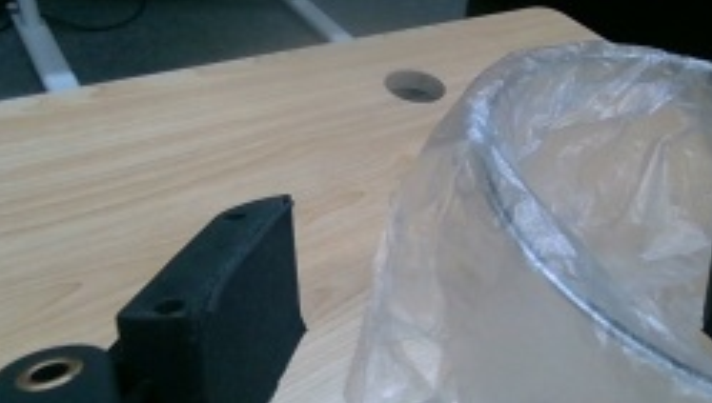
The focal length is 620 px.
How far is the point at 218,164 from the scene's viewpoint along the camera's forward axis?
15.93 inches

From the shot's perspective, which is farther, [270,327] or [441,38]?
[441,38]

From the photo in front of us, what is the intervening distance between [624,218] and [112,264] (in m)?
0.251

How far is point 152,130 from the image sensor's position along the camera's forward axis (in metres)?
0.423

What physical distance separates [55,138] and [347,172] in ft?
0.586

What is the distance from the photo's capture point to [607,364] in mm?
124

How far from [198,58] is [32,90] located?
1.290ft

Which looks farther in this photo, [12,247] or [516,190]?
[12,247]

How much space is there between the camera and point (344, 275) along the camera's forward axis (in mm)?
343

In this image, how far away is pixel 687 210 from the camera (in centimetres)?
23.0

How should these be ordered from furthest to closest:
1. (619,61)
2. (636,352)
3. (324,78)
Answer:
(324,78) → (619,61) → (636,352)

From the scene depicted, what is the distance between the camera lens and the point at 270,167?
1.334 feet

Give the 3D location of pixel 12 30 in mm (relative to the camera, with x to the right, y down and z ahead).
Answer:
(-876, -444, 1734)

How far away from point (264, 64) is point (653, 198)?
346 millimetres

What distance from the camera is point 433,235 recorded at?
0.177m

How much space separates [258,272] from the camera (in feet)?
0.275

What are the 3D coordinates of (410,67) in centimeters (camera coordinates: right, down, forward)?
(4.7, -11.4, 52.5)

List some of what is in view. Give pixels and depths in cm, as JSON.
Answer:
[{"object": "container", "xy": [579, 290], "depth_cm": 12.3}]
